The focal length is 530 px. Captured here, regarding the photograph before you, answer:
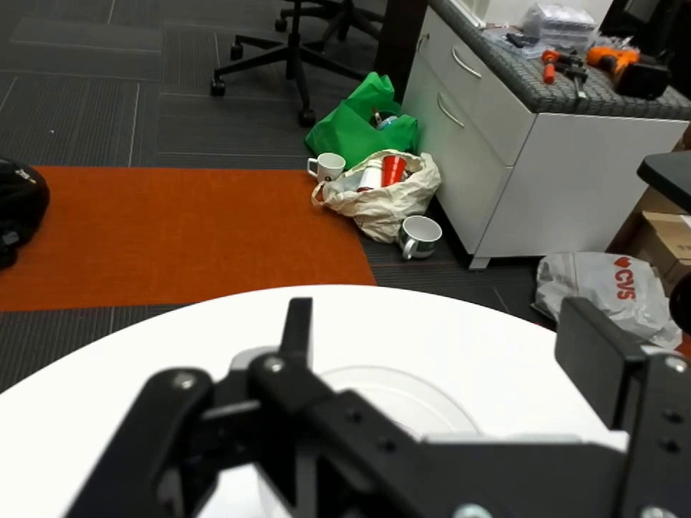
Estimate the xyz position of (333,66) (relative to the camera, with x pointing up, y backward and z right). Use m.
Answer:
(0.820, -2.251, -0.052)

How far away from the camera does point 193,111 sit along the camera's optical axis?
6.522 ft

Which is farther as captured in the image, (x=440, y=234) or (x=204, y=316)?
(x=440, y=234)

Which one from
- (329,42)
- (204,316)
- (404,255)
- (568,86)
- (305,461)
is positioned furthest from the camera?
(329,42)

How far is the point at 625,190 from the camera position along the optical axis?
1453 millimetres

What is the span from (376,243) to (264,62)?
1035 mm

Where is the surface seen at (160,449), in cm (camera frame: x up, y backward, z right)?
(-3.3, -9.0, -3.2)

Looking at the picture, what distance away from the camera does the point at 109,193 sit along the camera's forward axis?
1559 mm

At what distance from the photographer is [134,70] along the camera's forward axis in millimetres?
2147

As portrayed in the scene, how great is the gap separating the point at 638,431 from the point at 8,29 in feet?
9.097

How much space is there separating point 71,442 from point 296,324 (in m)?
0.229

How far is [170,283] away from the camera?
1350 millimetres

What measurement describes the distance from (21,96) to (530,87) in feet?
5.609

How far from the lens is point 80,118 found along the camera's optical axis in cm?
181.8

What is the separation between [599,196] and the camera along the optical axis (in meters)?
1.450

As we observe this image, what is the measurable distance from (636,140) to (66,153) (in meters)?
1.647

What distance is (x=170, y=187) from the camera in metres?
1.631

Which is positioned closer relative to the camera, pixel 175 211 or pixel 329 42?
pixel 175 211

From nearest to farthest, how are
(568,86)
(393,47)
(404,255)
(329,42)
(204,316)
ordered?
(204,316) < (568,86) < (404,255) < (393,47) < (329,42)

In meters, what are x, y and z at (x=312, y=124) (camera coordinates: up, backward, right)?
(0.519, -2.028, -0.129)

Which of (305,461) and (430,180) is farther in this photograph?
(430,180)

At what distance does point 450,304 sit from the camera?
1.397ft
